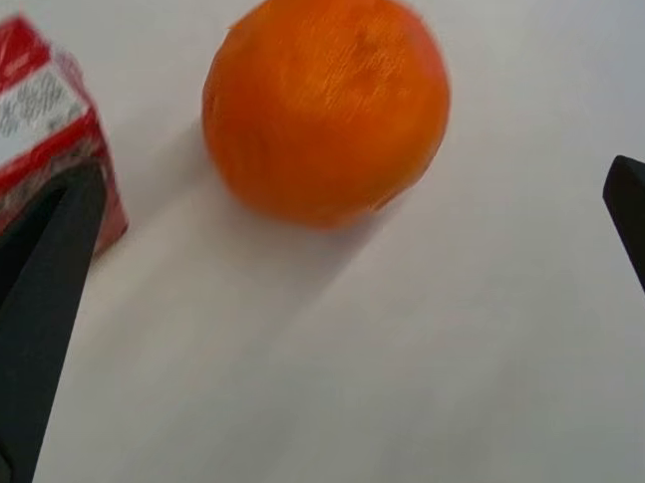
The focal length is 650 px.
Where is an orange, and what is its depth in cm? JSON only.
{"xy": [327, 99], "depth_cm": 17.0}
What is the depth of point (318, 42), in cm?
17.3
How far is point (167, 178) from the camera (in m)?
0.227
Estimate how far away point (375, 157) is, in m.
0.175
